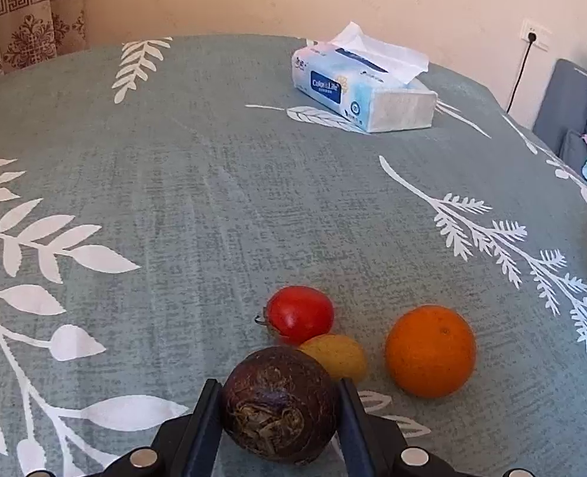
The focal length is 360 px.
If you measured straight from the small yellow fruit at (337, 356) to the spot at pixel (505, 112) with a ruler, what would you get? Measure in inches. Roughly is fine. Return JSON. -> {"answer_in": 20}
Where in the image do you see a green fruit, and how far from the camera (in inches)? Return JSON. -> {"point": null, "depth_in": null}
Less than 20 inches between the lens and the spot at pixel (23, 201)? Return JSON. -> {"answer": true}
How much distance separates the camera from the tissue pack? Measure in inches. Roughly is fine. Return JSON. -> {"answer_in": 11}
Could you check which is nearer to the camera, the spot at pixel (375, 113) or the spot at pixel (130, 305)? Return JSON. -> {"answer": "spot at pixel (130, 305)"}
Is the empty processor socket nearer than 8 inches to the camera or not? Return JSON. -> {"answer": null}
